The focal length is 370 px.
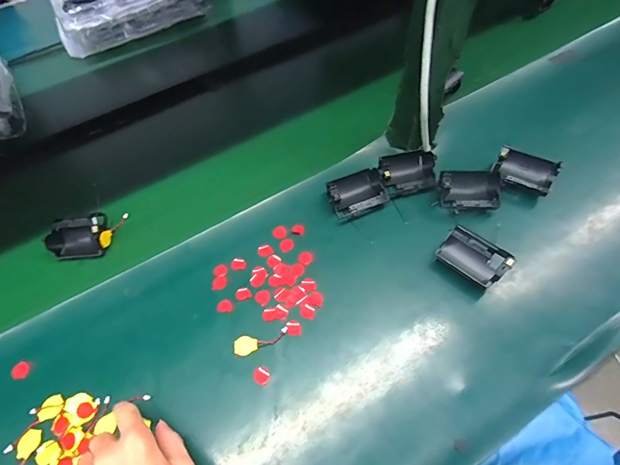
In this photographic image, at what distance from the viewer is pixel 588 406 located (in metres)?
1.14

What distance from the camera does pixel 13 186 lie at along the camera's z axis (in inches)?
23.01

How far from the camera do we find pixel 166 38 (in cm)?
81.8

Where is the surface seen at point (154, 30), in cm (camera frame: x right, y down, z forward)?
(-34.2, -44.1, 78.3)

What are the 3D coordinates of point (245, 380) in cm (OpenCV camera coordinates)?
(-6.8, 15.2, 37.6)

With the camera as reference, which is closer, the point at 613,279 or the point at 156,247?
the point at 613,279

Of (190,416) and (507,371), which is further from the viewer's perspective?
(507,371)

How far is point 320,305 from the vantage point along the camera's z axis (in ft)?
1.38

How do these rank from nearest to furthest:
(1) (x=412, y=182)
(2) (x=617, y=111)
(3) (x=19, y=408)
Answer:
(3) (x=19, y=408) → (1) (x=412, y=182) → (2) (x=617, y=111)

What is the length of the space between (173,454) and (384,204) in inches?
14.24

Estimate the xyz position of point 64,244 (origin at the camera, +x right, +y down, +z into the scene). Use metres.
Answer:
(-0.325, 0.016, 0.464)

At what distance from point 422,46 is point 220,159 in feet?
0.99

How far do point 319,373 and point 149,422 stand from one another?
6.86 inches

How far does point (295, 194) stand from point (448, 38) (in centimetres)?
24.6

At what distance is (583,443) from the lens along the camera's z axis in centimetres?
49.5

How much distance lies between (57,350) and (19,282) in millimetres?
151

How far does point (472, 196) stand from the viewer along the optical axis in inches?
19.85

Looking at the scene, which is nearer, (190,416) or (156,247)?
(190,416)

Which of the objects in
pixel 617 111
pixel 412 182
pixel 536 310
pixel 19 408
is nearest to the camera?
pixel 19 408

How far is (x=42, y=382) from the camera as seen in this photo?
1.222 ft

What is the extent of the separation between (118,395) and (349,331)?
0.25 metres

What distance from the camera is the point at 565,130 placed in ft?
1.92

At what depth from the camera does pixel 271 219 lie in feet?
1.58
